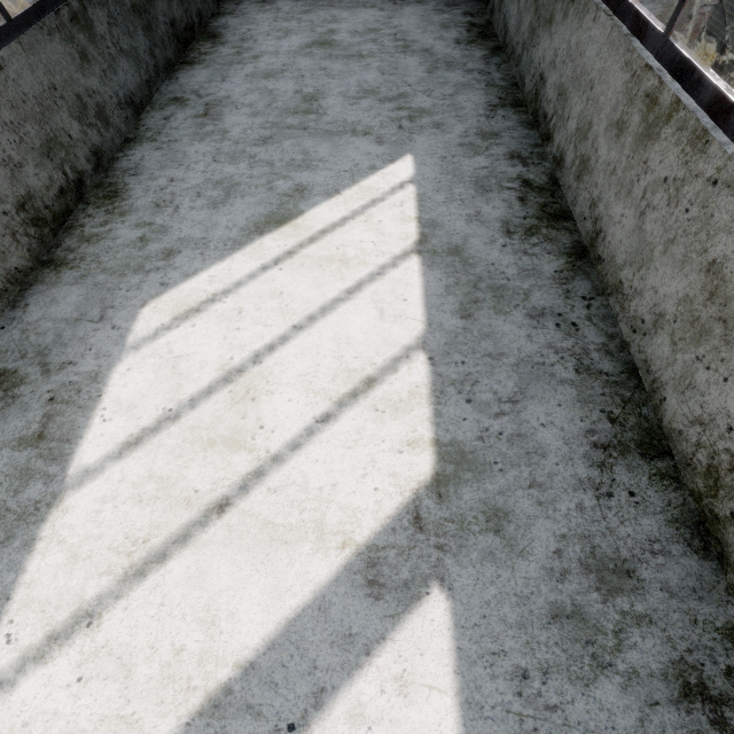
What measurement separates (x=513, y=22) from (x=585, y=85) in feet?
6.55

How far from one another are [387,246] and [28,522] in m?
2.21

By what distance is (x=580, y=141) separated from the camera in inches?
89.5

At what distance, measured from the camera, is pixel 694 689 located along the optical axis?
116 centimetres

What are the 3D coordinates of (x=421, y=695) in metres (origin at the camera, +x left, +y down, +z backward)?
(-0.18, 1.06, -1.18)

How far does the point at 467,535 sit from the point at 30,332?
2500 mm

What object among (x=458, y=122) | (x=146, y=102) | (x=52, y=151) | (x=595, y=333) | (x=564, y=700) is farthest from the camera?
(x=146, y=102)

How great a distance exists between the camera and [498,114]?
10.1 feet

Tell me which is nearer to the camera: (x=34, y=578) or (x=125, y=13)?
(x=34, y=578)

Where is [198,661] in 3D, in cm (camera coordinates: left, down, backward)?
(57, 100, -125)

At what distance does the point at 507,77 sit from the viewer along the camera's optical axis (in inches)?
135

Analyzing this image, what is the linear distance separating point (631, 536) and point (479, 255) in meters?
1.59

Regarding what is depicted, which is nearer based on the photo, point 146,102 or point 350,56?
point 146,102

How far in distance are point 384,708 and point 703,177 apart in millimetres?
2198

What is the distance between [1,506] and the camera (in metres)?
1.55

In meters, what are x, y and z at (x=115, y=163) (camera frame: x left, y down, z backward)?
(2.01, -1.63, -2.93)

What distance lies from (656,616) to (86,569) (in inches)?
82.0

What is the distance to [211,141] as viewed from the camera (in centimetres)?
305

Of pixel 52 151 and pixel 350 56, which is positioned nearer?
pixel 52 151

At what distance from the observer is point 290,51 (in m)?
3.97

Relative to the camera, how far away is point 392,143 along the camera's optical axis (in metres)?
2.91

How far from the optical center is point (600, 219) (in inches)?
81.4

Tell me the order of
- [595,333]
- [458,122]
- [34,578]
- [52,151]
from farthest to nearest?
[458,122] > [52,151] > [595,333] > [34,578]
